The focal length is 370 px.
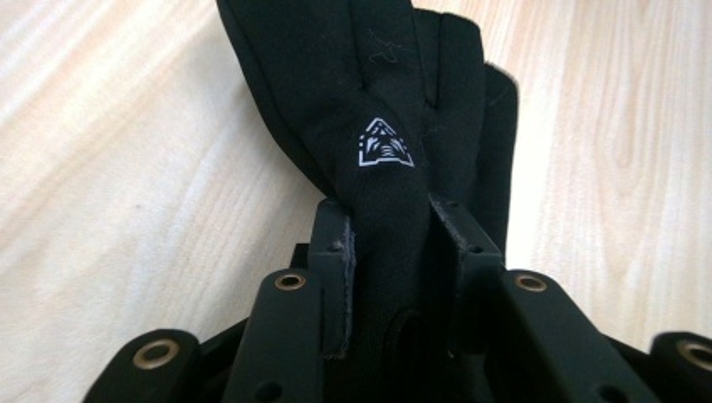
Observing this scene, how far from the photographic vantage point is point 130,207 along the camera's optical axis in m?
0.117

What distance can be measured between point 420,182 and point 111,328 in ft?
0.324

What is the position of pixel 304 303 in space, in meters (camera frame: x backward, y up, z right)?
(-0.065, -0.018, -0.009)

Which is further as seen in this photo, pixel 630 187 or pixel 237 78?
pixel 630 187

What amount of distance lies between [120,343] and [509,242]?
0.133 metres

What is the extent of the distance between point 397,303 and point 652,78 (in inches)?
7.68

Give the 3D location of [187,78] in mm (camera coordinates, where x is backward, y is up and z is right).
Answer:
(-135, 46, -63)

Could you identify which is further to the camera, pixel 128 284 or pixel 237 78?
pixel 237 78

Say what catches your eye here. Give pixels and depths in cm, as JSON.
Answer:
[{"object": "small white triangular logo", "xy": [387, 145], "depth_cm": 9.5}, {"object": "glove", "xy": [376, 93], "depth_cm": 11.3}]

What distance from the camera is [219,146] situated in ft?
0.424

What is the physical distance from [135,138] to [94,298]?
2.09 inches

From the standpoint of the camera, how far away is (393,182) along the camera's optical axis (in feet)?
0.300

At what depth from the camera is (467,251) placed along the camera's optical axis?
0.249ft

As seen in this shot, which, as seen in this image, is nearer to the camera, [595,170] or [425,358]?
[425,358]

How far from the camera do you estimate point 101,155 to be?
120 mm

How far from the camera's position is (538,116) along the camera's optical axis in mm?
163

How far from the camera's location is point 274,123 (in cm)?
11.0

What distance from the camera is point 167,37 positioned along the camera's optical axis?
0.455 ft
